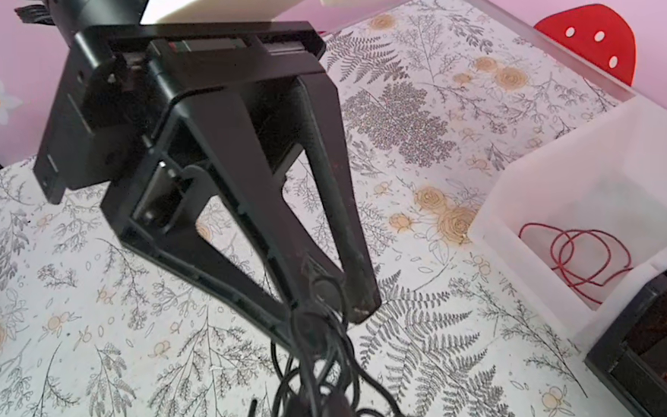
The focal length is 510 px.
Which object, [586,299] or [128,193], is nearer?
[128,193]

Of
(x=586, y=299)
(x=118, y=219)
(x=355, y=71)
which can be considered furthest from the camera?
(x=355, y=71)

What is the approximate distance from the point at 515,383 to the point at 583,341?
0.057 meters

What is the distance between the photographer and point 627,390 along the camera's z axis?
34.6 centimetres

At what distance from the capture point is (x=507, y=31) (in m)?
0.666

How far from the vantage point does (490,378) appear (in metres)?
0.397

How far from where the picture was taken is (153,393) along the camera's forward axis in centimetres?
42.7

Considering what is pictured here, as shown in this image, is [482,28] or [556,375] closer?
[556,375]

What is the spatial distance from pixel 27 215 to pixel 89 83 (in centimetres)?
53.0

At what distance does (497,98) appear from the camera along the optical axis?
1.921 feet

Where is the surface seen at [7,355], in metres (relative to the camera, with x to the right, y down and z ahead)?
(-0.292, 0.120, 0.469)

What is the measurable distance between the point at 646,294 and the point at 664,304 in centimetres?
2.2

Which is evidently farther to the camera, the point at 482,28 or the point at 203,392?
the point at 482,28

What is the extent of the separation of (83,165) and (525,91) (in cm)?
53.8

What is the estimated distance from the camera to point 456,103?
591 mm

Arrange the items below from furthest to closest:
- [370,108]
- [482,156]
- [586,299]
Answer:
1. [370,108]
2. [482,156]
3. [586,299]

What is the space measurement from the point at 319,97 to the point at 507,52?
1.750ft

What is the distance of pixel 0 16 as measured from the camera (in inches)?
23.29

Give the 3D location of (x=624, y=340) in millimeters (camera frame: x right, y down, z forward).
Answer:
(186, 76, 347)

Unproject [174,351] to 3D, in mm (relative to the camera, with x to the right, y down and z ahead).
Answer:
(-135, 110, 449)

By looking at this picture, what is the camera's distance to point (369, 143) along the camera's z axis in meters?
0.572

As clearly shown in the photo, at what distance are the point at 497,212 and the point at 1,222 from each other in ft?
1.762

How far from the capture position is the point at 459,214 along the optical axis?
1.613 feet
